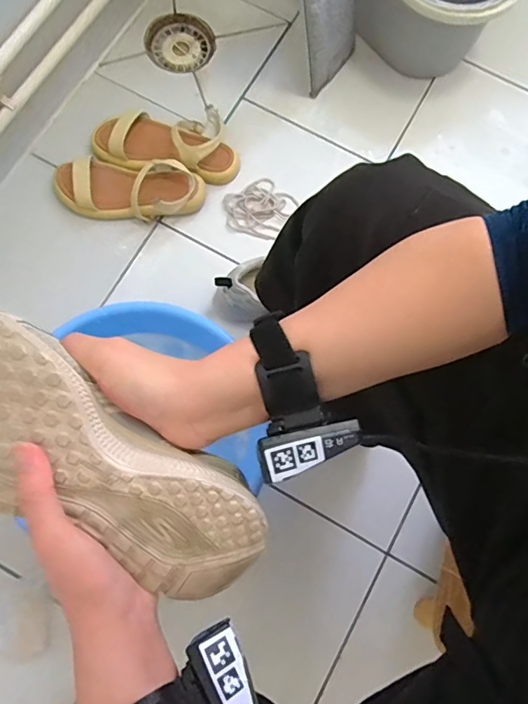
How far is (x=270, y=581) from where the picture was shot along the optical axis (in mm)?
758

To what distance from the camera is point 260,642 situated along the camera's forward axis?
0.726m

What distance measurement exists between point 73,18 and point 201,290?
0.556 meters

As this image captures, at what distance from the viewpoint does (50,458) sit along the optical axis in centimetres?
29.0

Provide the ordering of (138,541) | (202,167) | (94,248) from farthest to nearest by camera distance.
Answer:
(94,248) → (202,167) → (138,541)

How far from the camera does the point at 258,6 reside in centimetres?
98.7

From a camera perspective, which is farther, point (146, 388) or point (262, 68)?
point (262, 68)

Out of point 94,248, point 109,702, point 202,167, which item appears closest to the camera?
point 109,702

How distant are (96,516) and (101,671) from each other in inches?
3.26

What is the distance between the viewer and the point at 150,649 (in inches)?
11.67

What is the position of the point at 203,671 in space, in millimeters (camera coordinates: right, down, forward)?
(-36, 191, 291)

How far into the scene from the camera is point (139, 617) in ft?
0.981

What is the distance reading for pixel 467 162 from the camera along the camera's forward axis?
93.7cm

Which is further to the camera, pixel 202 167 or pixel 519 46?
pixel 519 46

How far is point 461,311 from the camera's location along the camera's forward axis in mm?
293

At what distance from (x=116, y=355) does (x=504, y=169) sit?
895 millimetres

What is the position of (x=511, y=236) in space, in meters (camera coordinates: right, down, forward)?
(0.145, -0.068, 0.286)

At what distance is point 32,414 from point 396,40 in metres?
0.979

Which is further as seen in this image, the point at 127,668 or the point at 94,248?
the point at 94,248

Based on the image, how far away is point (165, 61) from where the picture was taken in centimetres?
97.7

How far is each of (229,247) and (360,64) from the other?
468 millimetres

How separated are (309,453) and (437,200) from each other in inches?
7.90

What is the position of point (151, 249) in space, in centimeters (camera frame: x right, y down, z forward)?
(-19.9, -18.2, 86.6)
